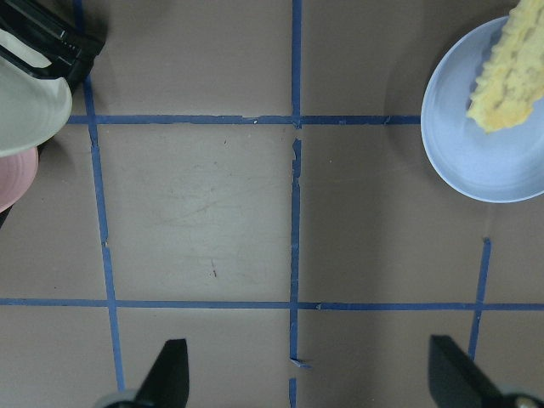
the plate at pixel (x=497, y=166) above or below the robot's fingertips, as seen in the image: Above.
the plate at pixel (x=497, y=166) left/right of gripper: Right.
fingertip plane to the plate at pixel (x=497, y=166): 12.3 in.
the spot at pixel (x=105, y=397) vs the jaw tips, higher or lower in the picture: Lower.
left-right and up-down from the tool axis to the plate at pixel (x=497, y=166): 9.9 in to the right, 2.8 in up.
